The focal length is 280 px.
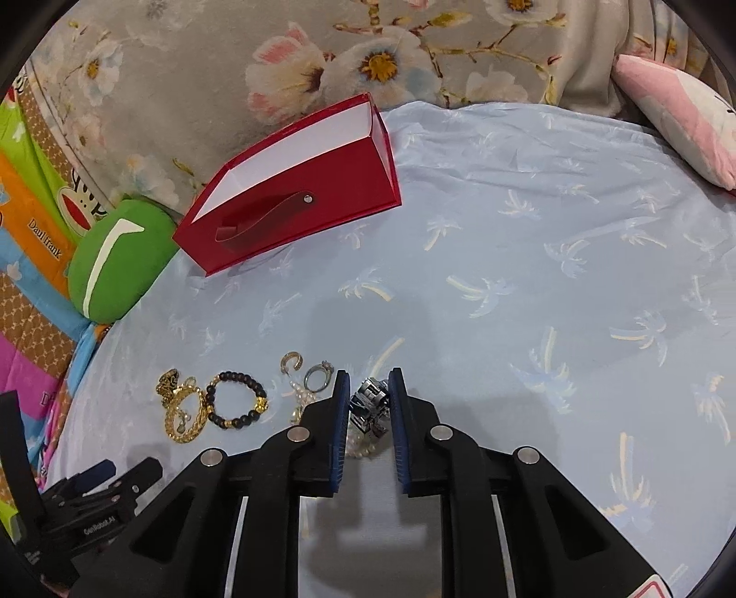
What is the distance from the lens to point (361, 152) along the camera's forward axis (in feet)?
0.87

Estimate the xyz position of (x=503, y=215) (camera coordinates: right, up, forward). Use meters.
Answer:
(0.128, 0.090, 0.244)

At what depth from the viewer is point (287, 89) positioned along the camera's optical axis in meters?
0.40

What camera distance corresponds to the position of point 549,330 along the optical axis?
152mm

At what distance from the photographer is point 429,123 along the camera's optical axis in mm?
397

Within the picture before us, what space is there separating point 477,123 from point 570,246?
0.936ft

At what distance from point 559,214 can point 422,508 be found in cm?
26.6

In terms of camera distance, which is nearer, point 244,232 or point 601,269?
point 601,269

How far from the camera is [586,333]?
0.14 m

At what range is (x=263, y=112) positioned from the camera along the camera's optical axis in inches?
17.24

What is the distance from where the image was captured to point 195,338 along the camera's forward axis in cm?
29.0

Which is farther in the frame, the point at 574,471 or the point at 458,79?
the point at 458,79

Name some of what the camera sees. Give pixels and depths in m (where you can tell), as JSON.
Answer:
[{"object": "silver metal link bracelet", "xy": [370, 403]}, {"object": "red box", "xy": [294, 203], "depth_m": 0.309}]

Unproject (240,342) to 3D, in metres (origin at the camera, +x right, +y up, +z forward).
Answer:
(-0.123, -0.032, 0.252)

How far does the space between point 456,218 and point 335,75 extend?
0.39 m

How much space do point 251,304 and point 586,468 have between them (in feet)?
1.04

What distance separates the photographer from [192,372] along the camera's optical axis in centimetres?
24.8

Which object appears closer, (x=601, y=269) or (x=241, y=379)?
(x=601, y=269)
